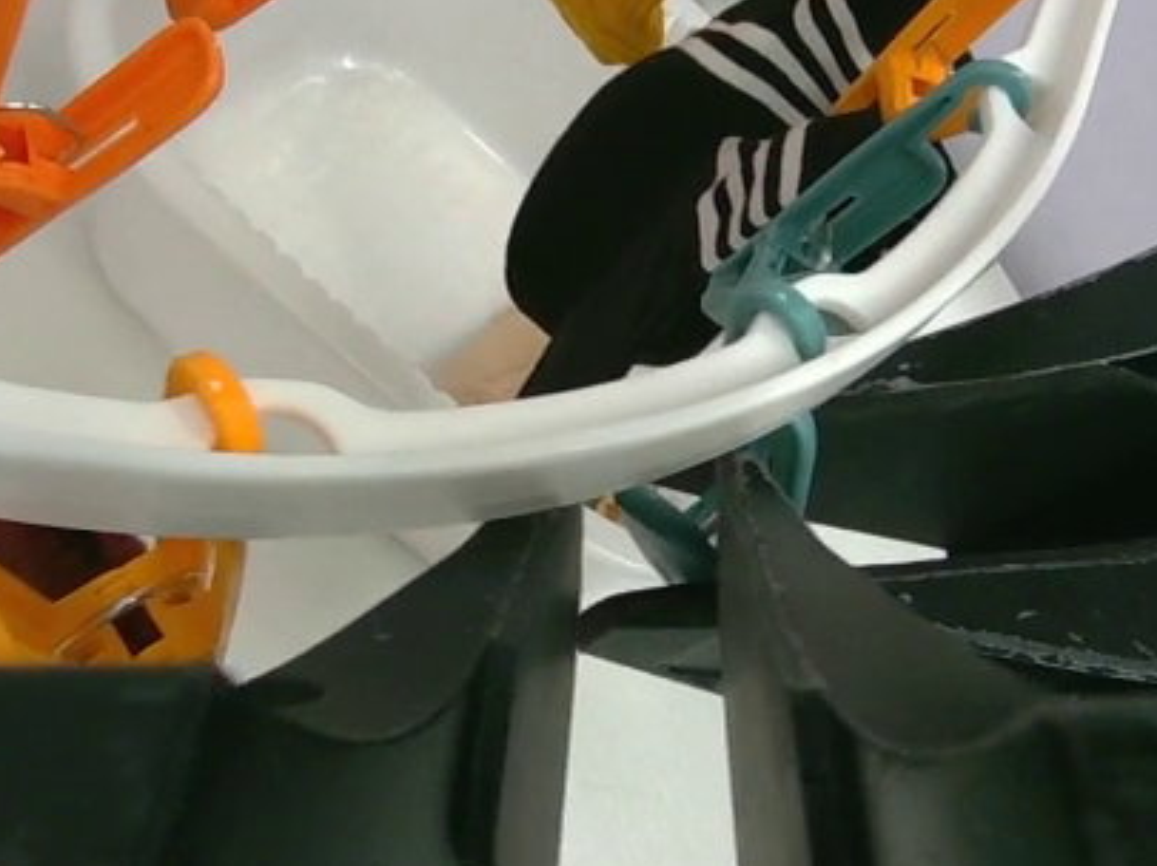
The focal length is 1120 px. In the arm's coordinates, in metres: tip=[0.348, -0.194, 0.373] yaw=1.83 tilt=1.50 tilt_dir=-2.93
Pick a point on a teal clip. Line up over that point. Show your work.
Teal clip: at (890, 178)
Where the gripper would land: (642, 481)
Gap right in the image ≈ 0.027 m
Gap up in the image ≈ 0.046 m
Image right, in the arm's axes = (cos(yaw), sin(yaw)) = (cos(1.83), sin(1.83)) = (-0.256, 0.967)
Image up, in the arm's axes = (-sin(yaw), cos(yaw)) = (-0.967, -0.256)
Move = gap right × image right + gap up × image up = 0.027 × (-0.256, 0.967) + 0.046 × (-0.967, -0.256) = (-0.051, 0.014) m
Goal = tip + move = (0.348, -0.194) + (-0.051, 0.014) = (0.297, -0.180) m
Distance to move = √((-0.051)² + 0.014²) = 0.053 m
Lined up before the move (within 0.02 m)? 0.053 ≥ 0.02, so no
